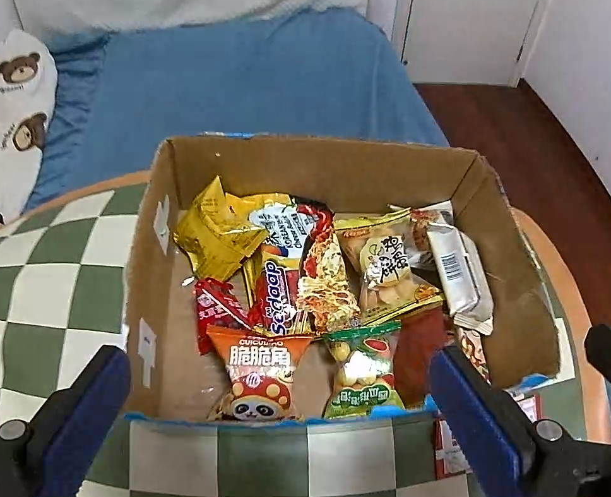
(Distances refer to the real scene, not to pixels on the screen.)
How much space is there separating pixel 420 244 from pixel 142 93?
106.2cm

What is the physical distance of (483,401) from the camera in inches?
3.24

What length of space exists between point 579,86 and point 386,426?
1998mm

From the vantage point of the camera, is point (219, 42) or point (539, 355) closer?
point (539, 355)

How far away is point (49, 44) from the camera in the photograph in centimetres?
120.4

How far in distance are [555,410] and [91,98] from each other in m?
1.408

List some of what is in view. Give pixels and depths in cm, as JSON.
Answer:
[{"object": "blue sheet", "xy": [237, 86], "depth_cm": 110.5}, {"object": "yellow bag", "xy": [216, 231], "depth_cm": 34.1}, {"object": "red Sedaap noodle packet", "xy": [279, 297], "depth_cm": 33.8}, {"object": "bear-print pillow", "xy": [3, 137], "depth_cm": 88.7}, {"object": "green-and-white checked table", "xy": [35, 301], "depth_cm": 33.3}, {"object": "open cardboard box", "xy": [509, 263], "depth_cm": 34.6}]

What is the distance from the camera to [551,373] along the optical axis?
265 millimetres

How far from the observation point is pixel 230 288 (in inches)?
14.57

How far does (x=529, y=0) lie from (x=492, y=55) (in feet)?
1.326

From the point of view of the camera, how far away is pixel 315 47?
48.06 inches

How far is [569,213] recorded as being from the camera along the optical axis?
1466 millimetres

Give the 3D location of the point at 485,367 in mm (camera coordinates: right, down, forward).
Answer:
(183, 121, 350)

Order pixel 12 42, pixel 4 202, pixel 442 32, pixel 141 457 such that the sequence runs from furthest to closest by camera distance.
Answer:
pixel 442 32, pixel 12 42, pixel 4 202, pixel 141 457

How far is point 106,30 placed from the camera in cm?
126.7

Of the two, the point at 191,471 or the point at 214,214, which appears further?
the point at 214,214

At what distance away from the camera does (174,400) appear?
309mm

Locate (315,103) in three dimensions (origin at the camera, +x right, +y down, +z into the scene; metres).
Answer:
(0.032, -0.413, 1.054)
